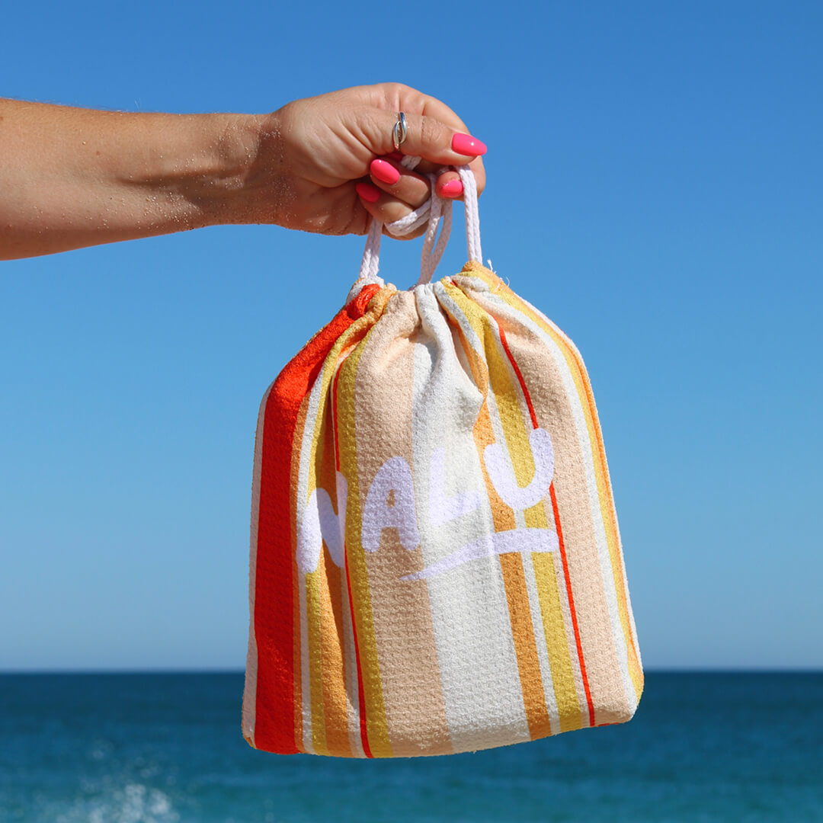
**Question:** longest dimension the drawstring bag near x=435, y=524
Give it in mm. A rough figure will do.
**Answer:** Approximately 370 mm.

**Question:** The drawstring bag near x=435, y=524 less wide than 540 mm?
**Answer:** Yes.

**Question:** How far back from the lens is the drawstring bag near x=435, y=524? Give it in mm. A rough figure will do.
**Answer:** The depth is 1022 mm.

